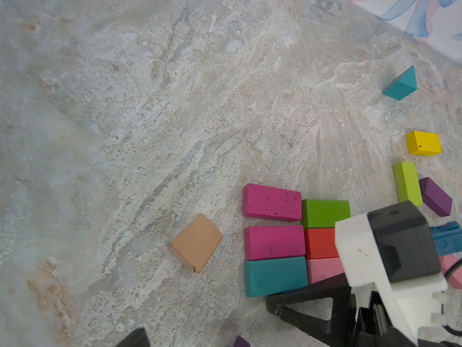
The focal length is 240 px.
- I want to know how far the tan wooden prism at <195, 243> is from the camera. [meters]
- ~0.191 meters.
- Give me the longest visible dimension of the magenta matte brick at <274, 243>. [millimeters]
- ~62 millimeters.
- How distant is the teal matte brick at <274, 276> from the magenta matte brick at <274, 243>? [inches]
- ~1.1 inches.
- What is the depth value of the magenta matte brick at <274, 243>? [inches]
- ~9.2 inches.
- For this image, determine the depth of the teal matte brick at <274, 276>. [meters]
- ~0.226 meters.
